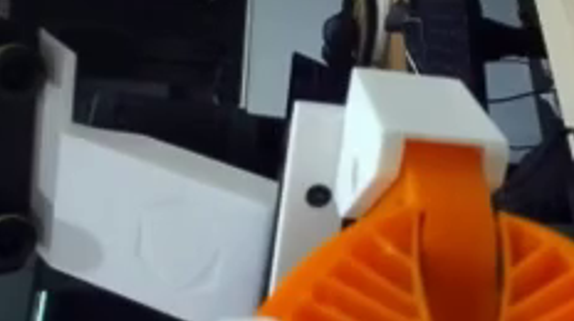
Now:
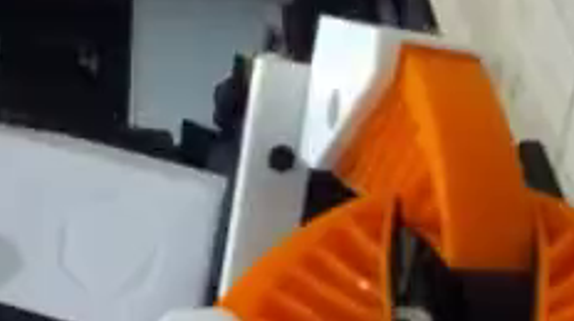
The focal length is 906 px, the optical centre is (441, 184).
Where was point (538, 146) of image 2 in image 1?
out of view
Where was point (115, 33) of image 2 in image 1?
out of view
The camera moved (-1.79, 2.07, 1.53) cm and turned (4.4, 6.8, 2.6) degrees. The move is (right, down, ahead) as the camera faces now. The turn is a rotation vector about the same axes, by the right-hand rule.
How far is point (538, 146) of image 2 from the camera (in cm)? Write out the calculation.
Same point in image 1: out of view, so can't triangulate
Estimated depth ≈ 50.7 cm
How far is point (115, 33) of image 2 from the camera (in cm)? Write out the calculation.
Same point in image 1: out of view, so can't triangulate
Estimated depth ≈ 329.0 cm
